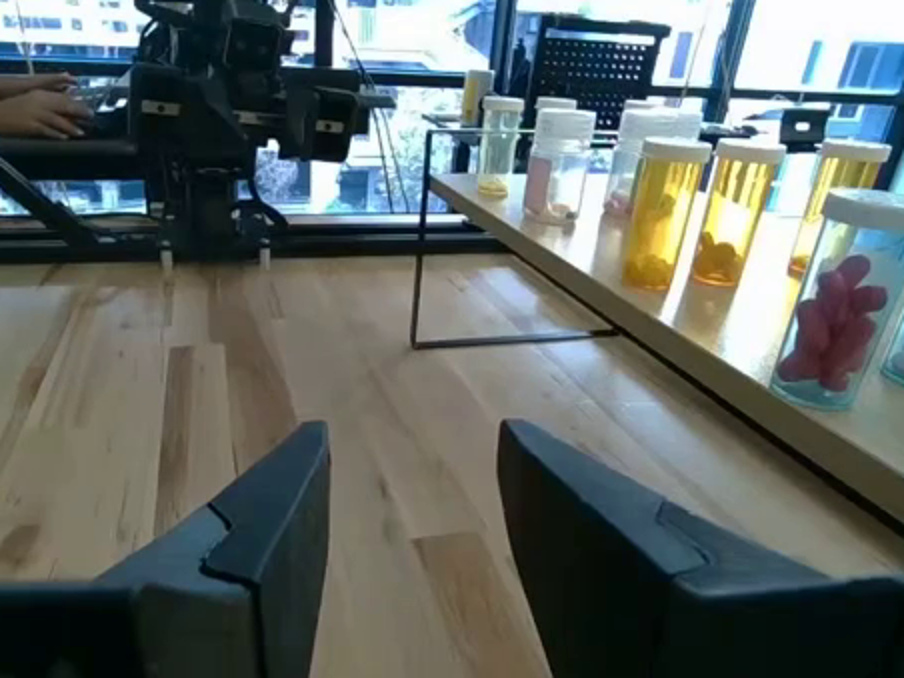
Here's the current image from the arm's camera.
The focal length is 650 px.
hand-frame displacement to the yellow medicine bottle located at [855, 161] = right by 8 in, then up by 1 in, then forward by 8 in
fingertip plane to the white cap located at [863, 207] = 3 in
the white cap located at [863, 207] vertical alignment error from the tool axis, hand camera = up by 1 in
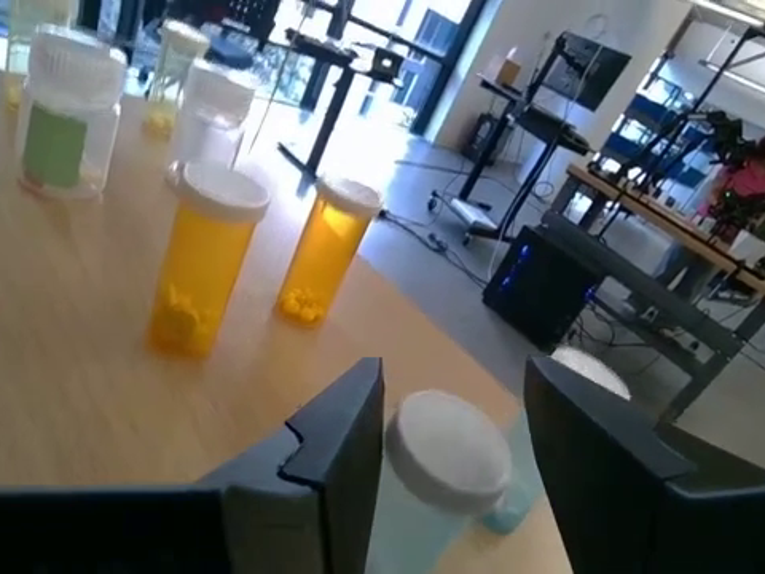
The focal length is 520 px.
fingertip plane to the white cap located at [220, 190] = 2 in
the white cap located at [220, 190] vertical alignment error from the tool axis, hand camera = up by 1 in
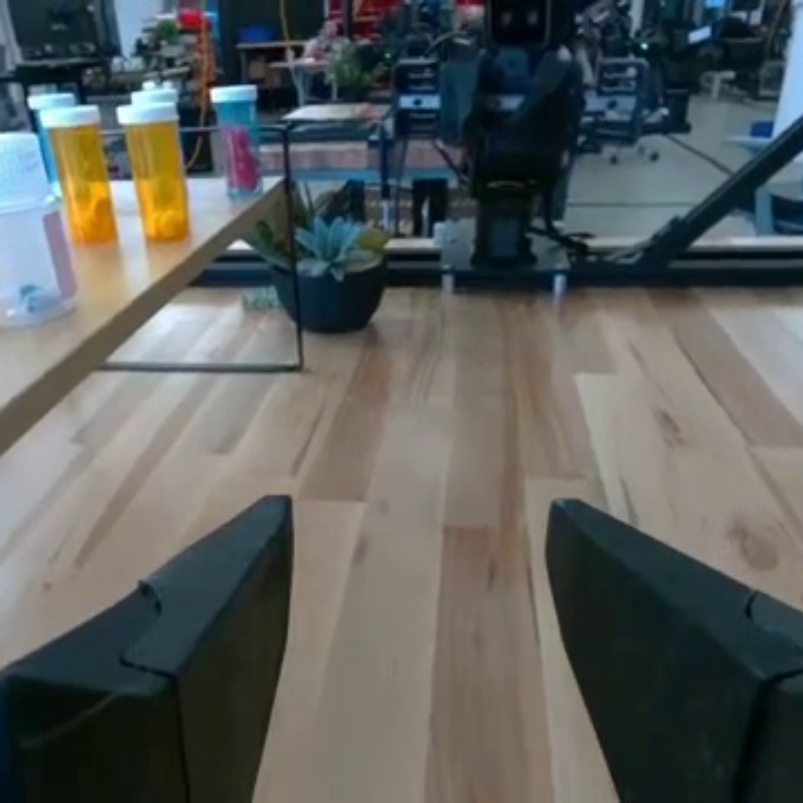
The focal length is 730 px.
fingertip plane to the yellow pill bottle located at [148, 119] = 10 in
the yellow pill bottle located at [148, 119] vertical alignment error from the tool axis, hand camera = up by 3 in
